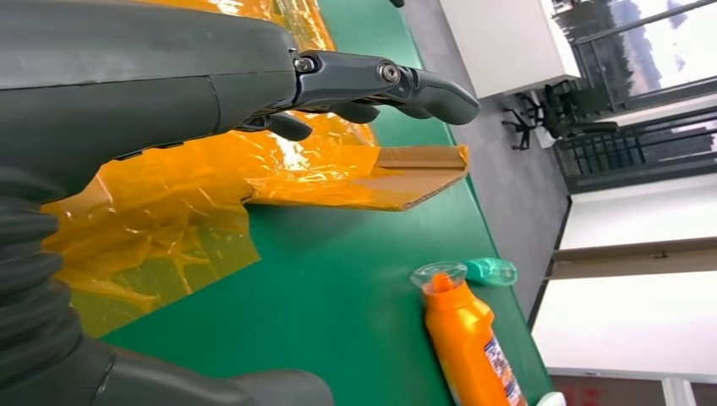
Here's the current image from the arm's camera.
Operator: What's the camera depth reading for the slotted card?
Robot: No slotted card in view, so I can't say.
Operator: Where in the image can you see an orange bottle?
Robot: x=469, y=339
